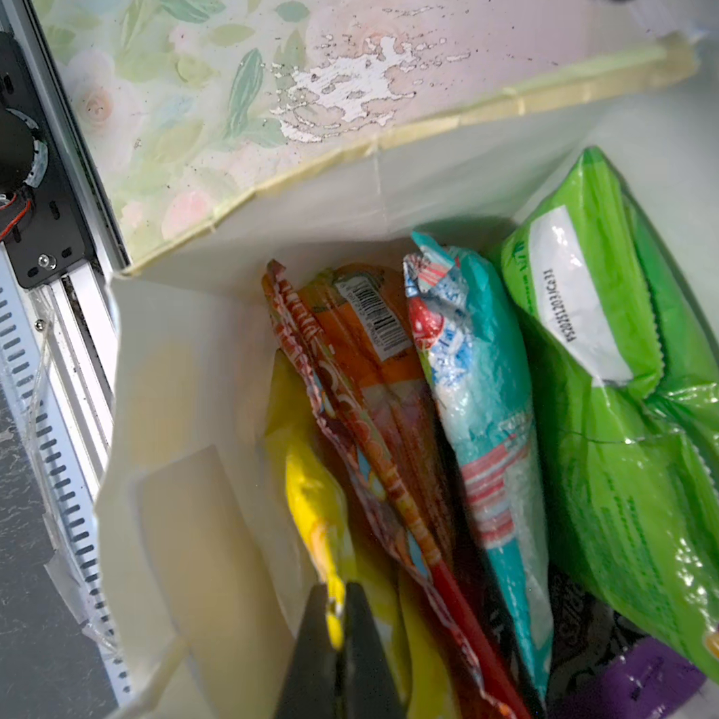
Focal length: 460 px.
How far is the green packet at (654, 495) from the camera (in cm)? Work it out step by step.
Real size ≈ 14.9 cm
Edge pixels: (562, 183), (708, 676)
Apparent size = √((708 - 562)² + (676 - 183)²) = 514 px
Distance = focal length · real size / apparent size = 460 · 14.9 / 514 = 13.3 cm
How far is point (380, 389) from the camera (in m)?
0.178
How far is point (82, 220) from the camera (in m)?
0.377
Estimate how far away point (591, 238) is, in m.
0.133
